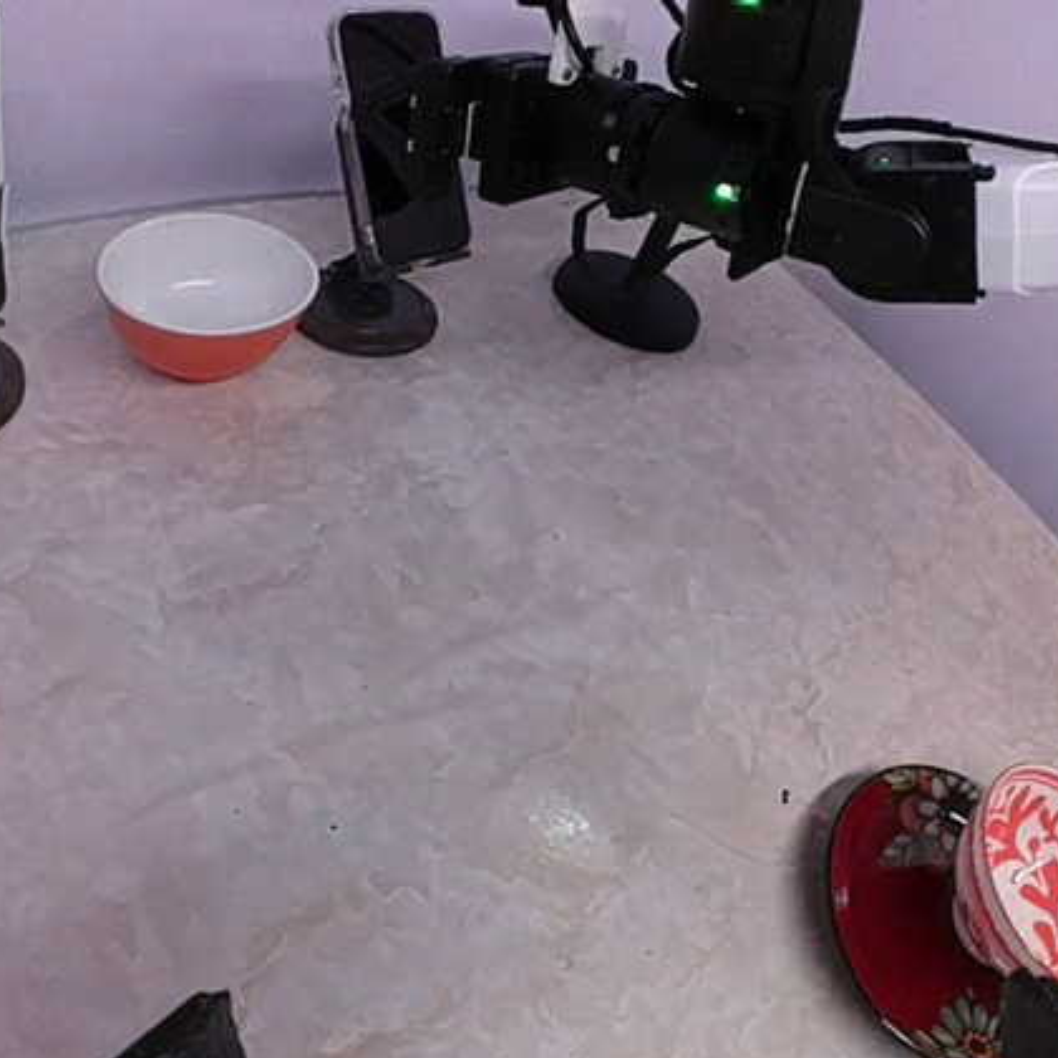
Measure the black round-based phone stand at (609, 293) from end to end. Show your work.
Real size ≈ 11.0 cm
Edges: (560, 268), (695, 336)
Size in the image = √((695 - 560)² + (336 - 268)²) = 151 px
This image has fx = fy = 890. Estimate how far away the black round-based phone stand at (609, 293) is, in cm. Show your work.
Depth = focal length · real size / size in the image = 890 · 11.0 / 151 = 64.8 cm
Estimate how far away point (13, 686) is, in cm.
28.8
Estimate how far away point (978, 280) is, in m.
0.323
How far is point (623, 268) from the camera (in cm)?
64.0
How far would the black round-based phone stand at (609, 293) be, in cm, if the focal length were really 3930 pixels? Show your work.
Depth = focal length · real size / size in the image = 3930 · 11.0 / 151 = 286.3 cm
